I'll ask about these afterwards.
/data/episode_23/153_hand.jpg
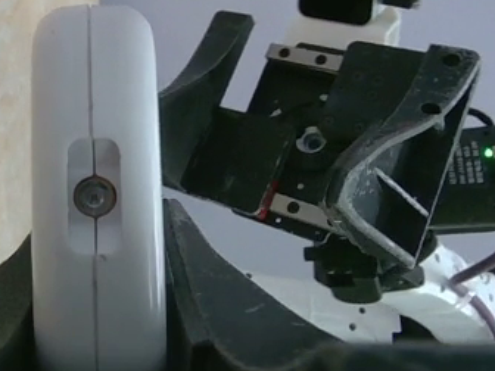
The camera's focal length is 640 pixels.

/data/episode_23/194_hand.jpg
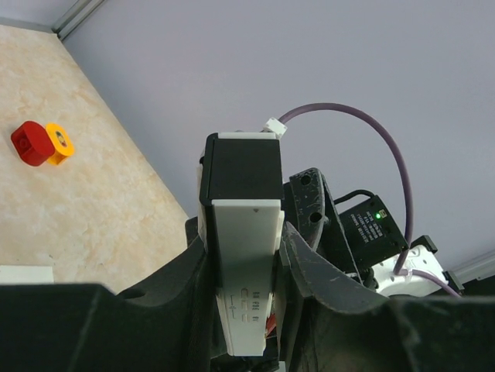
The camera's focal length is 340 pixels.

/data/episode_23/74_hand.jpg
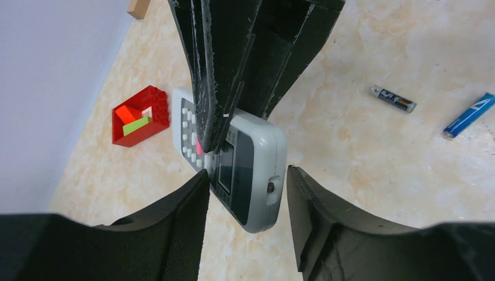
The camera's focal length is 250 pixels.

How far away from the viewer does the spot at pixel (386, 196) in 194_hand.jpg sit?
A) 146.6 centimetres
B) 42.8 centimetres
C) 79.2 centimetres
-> C
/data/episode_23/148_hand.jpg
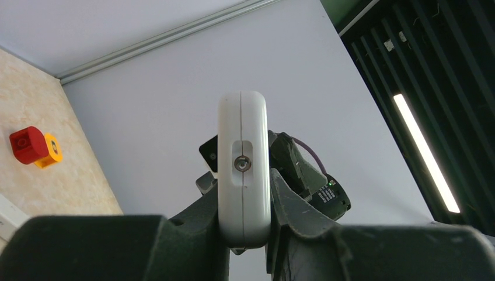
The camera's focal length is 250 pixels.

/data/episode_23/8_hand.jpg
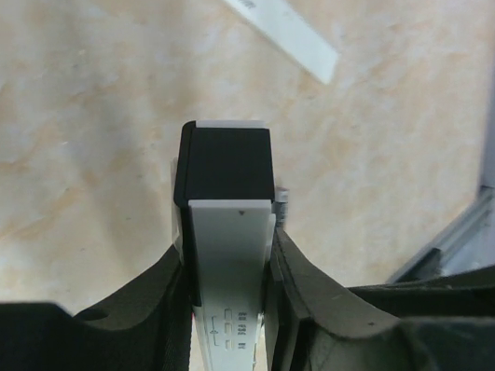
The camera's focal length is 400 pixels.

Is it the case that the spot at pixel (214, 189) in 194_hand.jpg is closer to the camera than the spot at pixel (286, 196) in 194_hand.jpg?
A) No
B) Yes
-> B
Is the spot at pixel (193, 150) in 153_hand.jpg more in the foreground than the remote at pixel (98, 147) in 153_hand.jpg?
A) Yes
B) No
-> B
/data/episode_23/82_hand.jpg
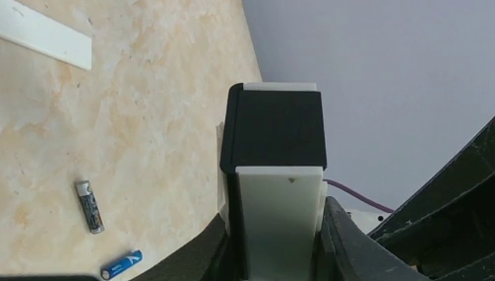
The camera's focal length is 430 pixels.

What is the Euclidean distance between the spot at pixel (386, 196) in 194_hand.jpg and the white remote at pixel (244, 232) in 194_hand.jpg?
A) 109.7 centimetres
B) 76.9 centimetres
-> B
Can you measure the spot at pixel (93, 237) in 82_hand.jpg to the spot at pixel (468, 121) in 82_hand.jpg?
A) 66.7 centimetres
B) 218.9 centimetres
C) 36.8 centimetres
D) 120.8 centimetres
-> A
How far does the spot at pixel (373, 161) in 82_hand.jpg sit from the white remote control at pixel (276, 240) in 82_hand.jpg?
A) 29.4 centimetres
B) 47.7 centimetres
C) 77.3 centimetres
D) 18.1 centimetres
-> C
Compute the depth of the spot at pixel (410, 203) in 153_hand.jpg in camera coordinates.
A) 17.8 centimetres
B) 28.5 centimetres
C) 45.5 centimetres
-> B
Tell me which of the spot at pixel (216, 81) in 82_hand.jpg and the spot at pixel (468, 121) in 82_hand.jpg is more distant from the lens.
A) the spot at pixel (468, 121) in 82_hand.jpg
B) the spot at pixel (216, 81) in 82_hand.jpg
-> A
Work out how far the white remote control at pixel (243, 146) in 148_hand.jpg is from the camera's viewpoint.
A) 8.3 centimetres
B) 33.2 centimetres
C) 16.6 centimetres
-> A
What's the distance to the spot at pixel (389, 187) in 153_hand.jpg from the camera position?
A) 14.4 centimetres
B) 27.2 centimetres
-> B
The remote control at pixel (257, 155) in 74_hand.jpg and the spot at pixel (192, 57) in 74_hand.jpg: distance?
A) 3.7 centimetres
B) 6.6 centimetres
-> B
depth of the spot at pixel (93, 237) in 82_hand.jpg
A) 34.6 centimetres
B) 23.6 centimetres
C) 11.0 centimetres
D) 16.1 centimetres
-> A
